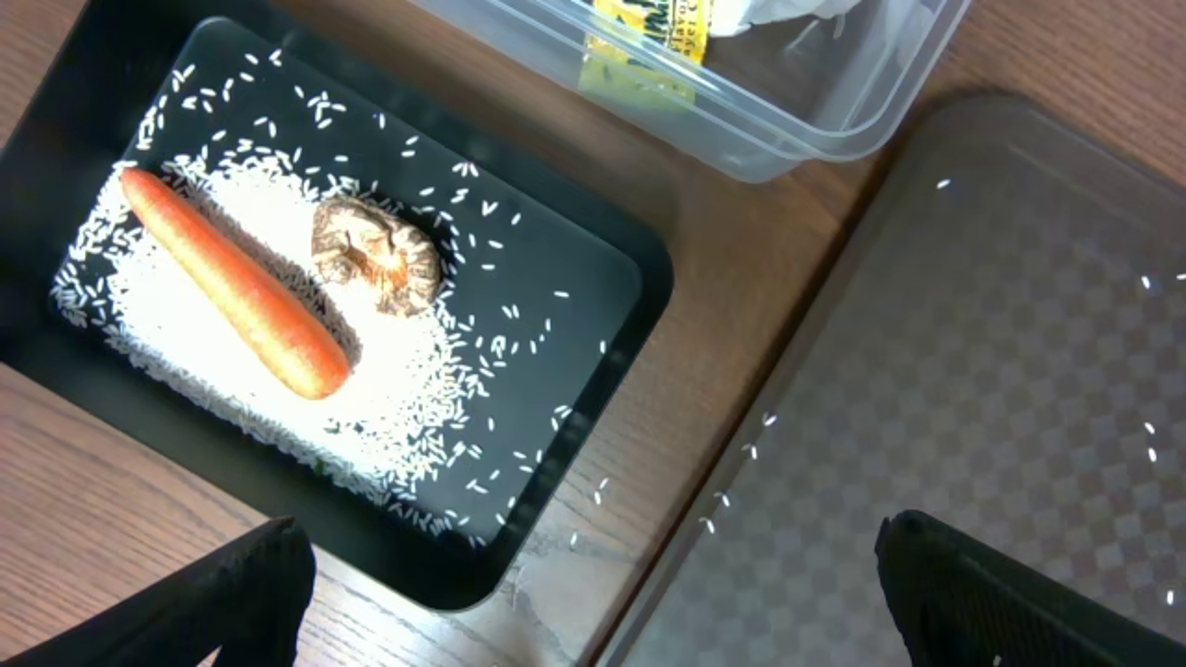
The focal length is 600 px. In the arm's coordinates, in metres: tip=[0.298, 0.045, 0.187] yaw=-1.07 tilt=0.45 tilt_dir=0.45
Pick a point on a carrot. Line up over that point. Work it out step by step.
Carrot: at (286, 336)
Spot straight below the gripper: (585, 402)
Gap right in the image ≈ -0.131 m
Gap up in the image ≈ 0.032 m
Image right, in the arm's axes = (cos(yaw), sin(yaw)) = (cos(-1.07), sin(-1.07)) = (0.480, -0.877)
Image up, in the arm's axes = (-sin(yaw), cos(yaw)) = (0.877, 0.480)
Move = gap right × image right + gap up × image up = -0.131 × (0.480, -0.877) + 0.032 × (0.877, 0.480) = (-0.035, 0.130) m
New position = tip + move = (0.298, 0.045) + (-0.035, 0.130) = (0.263, 0.175) m
Length of the move = √((-0.035)² + 0.130²) = 0.135 m
Lined up to begin with (within 0.02 m)? 0.135 ≥ 0.02, so no
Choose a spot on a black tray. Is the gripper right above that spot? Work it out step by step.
Black tray: at (100, 89)
Spot straight below the gripper: (585, 402)
Gap right in the image ≈ -0.220 m
Gap up in the image ≈ 0.142 m
Image right, in the arm's axes = (cos(yaw), sin(yaw)) = (cos(-1.07), sin(-1.07)) = (0.480, -0.877)
Image up, in the arm's axes = (-sin(yaw), cos(yaw)) = (0.877, 0.480)
Move = gap right × image right + gap up × image up = -0.220 × (0.480, -0.877) + 0.142 × (0.877, 0.480) = (0.019, 0.261) m
New position = tip + move = (0.298, 0.045) + (0.019, 0.261) = (0.317, 0.306) m
Length of the move = √(0.019² + 0.261²) = 0.262 m
Lined up (within 0.02 m)? 0.262 ≥ 0.02, so no
